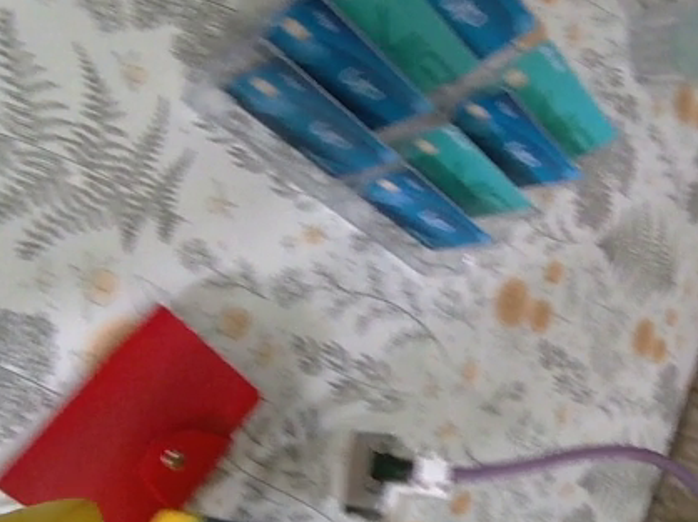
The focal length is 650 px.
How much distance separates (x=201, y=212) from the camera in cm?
35.2

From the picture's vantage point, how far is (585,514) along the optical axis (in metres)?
0.607

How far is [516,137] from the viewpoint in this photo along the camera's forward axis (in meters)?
0.366

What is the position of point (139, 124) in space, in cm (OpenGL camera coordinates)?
(-10.1, 6.6, -32.9)

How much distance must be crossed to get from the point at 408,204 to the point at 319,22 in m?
0.128

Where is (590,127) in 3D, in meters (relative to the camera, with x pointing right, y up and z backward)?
(0.141, 0.078, -0.370)

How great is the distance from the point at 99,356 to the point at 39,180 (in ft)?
0.286

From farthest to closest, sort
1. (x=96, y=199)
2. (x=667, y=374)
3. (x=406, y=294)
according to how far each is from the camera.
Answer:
(x=667, y=374)
(x=406, y=294)
(x=96, y=199)

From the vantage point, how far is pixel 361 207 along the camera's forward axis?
406 mm

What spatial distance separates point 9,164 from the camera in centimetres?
29.9

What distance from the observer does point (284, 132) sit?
1.199 ft

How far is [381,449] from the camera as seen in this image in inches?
12.42

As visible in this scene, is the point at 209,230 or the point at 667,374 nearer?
the point at 209,230

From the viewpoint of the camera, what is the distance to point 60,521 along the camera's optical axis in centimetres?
8.7

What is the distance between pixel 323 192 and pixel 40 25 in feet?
0.529

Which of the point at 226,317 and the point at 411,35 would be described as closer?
the point at 411,35

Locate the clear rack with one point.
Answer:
[231, 84]

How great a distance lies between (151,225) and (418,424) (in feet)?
0.772
